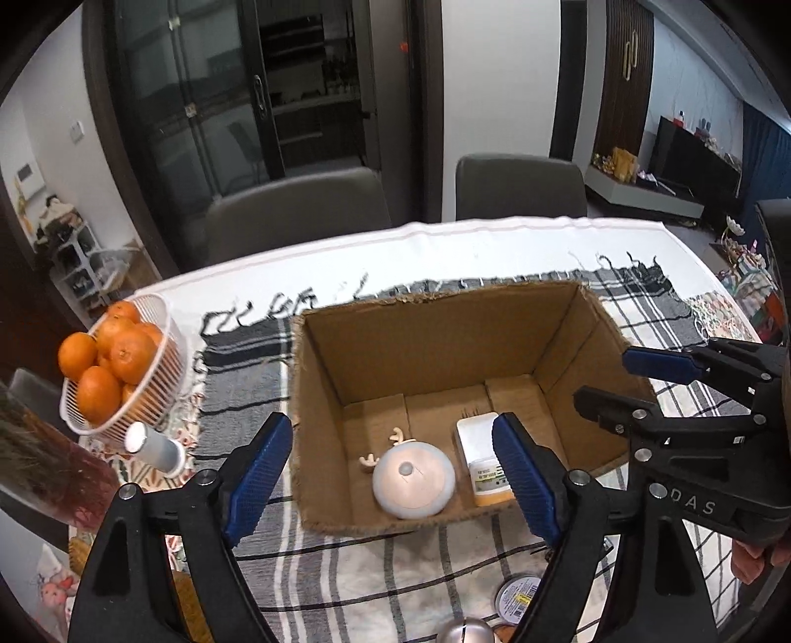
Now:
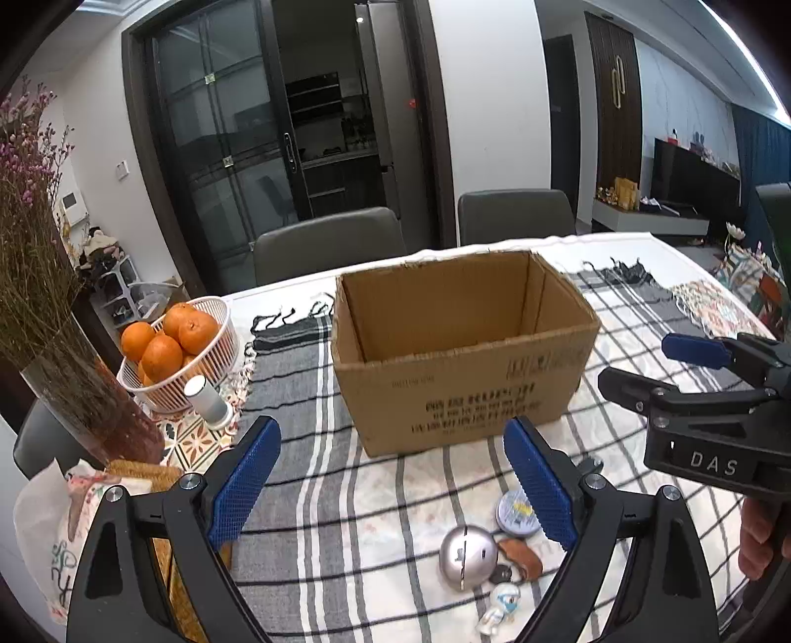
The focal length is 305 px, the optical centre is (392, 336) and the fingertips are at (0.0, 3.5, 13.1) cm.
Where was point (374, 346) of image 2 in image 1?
[350, 392]
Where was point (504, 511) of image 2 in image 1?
[504, 604]
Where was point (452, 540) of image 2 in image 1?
[449, 631]
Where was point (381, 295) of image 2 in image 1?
[361, 333]
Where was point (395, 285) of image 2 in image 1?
[382, 321]
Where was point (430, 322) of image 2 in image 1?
[428, 362]
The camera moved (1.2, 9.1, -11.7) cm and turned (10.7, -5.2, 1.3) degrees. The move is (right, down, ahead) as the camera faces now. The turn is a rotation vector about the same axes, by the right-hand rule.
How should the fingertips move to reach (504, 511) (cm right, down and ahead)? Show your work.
Same point in image 1: (504, 604)
Lens distortion: too large to triangulate
Depth ≈ 23.3 cm
Right of the camera ≈ 10.3 cm
Down from the camera ≈ 16.1 cm
From the fingertips = (right, down, depth) - fingertips = (10.3, 16.1, 23.3) - (0.0, 3.5, 13.1) = (10.3, 12.6, 10.2) cm
Between the fingers? no
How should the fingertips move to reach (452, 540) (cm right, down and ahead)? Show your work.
Same point in image 1: (449, 631)
Lens distortion: too large to triangulate
Depth ≈ 21.4 cm
Right of the camera ≈ 5.2 cm
Down from the camera ≈ 17.4 cm
From the fingertips = (right, down, depth) - fingertips = (5.2, 17.4, 21.4) - (0.0, 3.5, 13.1) = (5.2, 13.9, 8.3) cm
Between the fingers? no
